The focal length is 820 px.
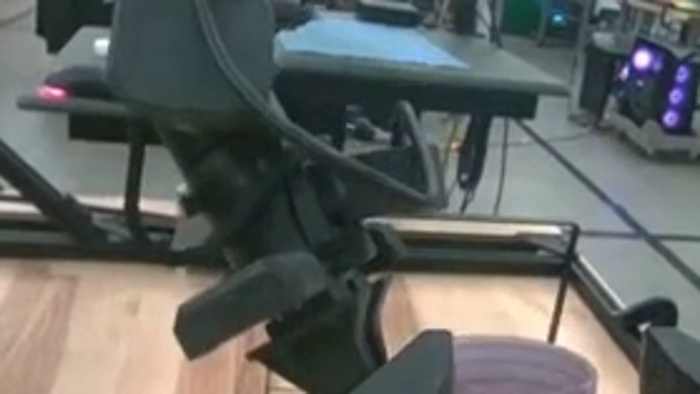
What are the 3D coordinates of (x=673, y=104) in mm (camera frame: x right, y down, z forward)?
(1818, -524, 4369)

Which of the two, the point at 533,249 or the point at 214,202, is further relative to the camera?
the point at 533,249

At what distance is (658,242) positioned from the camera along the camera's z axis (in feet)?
10.58

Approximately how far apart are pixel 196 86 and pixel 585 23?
4946mm

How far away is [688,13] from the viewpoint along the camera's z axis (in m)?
4.54

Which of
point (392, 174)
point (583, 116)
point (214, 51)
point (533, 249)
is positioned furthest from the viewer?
point (583, 116)

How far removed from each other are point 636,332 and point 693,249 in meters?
2.71

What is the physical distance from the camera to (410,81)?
119.5 cm

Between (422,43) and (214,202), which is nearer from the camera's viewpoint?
(214,202)

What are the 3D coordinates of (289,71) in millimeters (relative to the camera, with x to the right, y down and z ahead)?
(-78, -173, 1152)

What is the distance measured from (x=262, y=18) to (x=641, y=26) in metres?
5.05

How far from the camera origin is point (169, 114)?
1.117 ft

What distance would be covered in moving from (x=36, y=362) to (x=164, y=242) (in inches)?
8.79

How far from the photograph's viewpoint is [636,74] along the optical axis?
462.8 centimetres

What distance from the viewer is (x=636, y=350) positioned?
72.0cm

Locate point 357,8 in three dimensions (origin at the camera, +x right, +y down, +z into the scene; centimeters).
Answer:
(2.1, -37.1, 163.2)

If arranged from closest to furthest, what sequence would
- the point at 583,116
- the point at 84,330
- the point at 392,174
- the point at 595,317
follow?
1. the point at 392,174
2. the point at 84,330
3. the point at 595,317
4. the point at 583,116

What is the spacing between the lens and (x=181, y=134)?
15.37 inches

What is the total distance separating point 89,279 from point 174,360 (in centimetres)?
16.2

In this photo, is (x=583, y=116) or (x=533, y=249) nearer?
(x=533, y=249)

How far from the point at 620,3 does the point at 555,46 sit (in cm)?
53.4

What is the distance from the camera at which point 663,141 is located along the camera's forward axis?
436.4 cm

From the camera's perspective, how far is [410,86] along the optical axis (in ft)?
3.93
